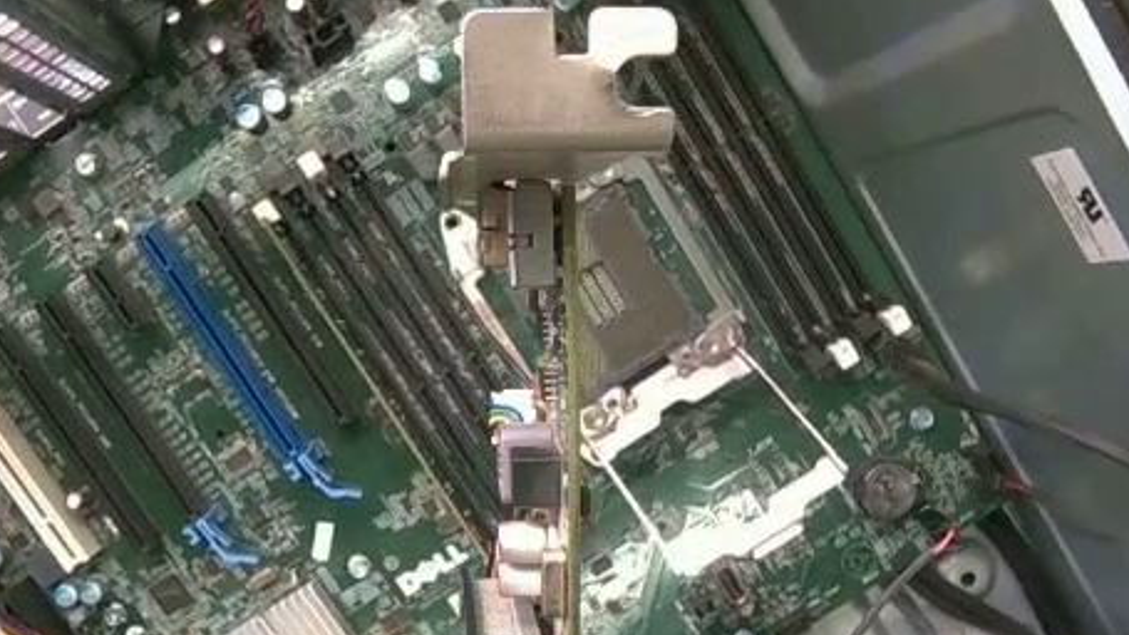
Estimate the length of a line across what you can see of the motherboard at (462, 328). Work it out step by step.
True span ≈ 30.5 cm
Edge pixels: (56, 603), (794, 105)
Apparent span = sqrt((794 - 56)^2 + (603 - 105)^2) = 890 px
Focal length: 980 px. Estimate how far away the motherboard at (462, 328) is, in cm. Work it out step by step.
Distance = focal length * true span / apparent span = 980 * 30.5 / 890 = 33.6 cm
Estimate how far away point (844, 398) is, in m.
0.342
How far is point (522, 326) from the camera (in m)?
0.334
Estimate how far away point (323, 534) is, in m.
0.342
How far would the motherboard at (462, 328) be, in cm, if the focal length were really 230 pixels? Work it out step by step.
Distance = focal length * true span / apparent span = 230 * 30.5 / 890 = 7.9 cm
